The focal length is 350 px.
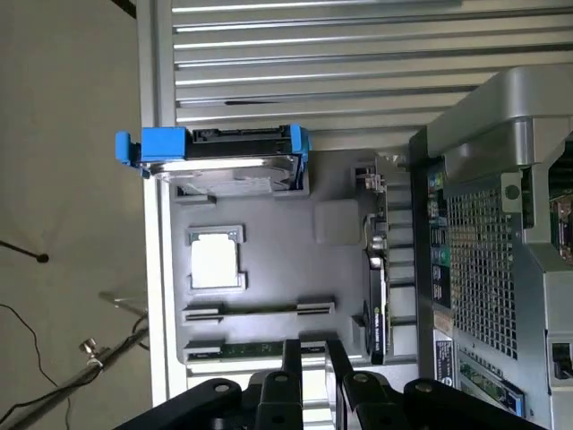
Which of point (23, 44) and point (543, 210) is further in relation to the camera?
point (23, 44)

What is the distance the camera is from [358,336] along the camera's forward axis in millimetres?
327

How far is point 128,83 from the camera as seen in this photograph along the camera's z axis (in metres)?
1.257

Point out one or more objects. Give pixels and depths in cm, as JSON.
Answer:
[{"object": "grey tray", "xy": [269, 260], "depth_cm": 35.6}, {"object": "metal computer case", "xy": [501, 224], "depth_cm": 23.1}]

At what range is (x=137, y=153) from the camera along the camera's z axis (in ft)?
0.687

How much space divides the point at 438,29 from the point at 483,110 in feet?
0.671

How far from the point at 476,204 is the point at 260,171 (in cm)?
16.3

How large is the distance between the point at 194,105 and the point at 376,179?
216 millimetres

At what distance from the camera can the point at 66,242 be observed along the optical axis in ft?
4.034

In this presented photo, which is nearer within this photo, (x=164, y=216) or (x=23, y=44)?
(x=164, y=216)

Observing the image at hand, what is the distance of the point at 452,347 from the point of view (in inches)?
13.54

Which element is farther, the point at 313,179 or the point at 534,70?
the point at 313,179

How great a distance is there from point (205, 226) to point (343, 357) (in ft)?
0.840

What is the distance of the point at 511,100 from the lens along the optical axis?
0.664 feet

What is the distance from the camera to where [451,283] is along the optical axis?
1.007 ft

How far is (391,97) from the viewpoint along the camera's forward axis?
37.3 centimetres

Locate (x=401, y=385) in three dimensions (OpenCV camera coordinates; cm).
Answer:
(11.8, 17.0, 35.8)

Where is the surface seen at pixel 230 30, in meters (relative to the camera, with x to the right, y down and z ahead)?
(-0.060, -0.203, 0.377)
